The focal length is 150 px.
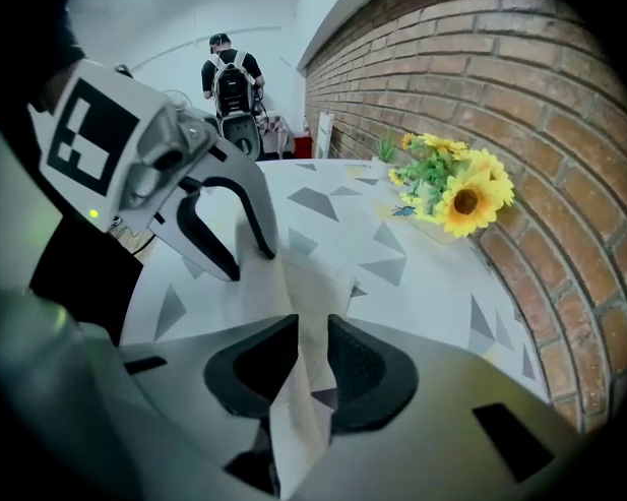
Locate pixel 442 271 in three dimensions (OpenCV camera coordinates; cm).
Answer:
(19.8, 3.5, 19.4)

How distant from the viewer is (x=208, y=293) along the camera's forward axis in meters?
0.17

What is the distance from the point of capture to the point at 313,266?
7.75 inches

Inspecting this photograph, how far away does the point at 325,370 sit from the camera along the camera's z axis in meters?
0.12

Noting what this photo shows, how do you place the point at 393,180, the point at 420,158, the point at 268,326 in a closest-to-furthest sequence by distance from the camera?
the point at 268,326, the point at 393,180, the point at 420,158

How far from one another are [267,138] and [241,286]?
94.23 inches

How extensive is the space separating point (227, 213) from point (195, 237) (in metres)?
0.17

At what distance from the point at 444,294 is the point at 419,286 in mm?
42

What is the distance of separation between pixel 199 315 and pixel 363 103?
88.5 centimetres

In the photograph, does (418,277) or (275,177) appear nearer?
(418,277)

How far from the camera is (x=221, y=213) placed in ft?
0.85

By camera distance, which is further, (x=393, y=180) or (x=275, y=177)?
(x=275, y=177)

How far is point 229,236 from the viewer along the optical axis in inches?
8.86

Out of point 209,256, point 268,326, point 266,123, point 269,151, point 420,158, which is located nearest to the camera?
point 268,326

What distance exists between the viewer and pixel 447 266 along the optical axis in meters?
0.20

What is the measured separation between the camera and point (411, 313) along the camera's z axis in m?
0.16

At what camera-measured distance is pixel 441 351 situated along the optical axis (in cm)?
12.8

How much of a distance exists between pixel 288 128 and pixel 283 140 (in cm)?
25.0

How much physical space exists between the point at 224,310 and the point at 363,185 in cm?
37.0

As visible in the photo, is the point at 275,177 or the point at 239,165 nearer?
the point at 239,165

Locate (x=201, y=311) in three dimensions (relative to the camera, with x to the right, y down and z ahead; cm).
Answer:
(-12.9, 7.1, 15.0)

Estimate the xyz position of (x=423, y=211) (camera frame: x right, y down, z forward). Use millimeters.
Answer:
(153, -53, 183)

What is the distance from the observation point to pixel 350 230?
243 millimetres
